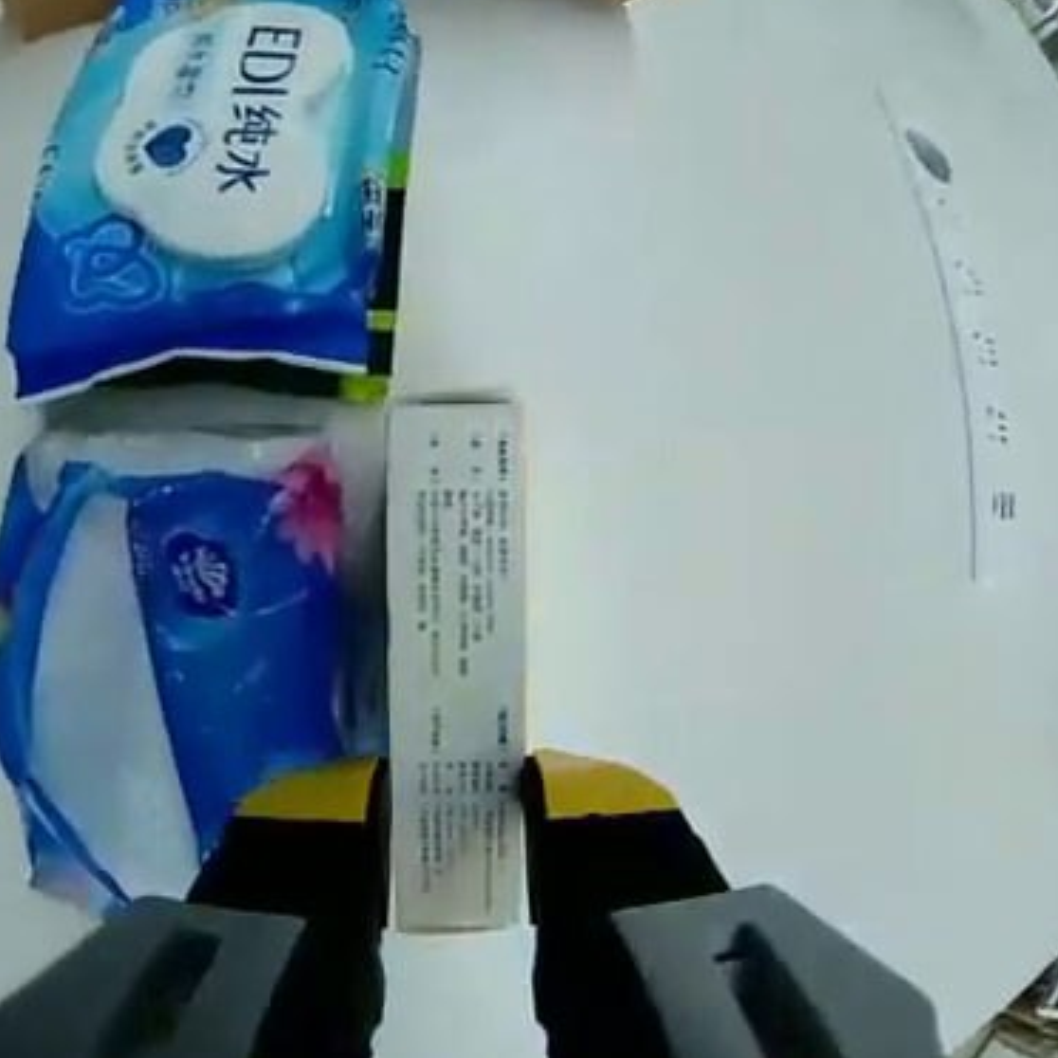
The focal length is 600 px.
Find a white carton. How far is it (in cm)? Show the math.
Location: (456, 450)
Opposite edges: (392, 666), (525, 664)
Size in the image = √((525 − 392)² + (666 − 664)²) = 133 px
Actual size ≈ 2.6 cm
Depth = focal length × actual size ÷ size in the image = 600 × 2.6 ÷ 133 = 11.7 cm
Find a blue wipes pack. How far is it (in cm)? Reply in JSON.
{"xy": [220, 172], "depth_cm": 14.0}
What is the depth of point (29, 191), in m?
0.170
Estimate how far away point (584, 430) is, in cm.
18.6
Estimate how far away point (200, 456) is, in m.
0.127
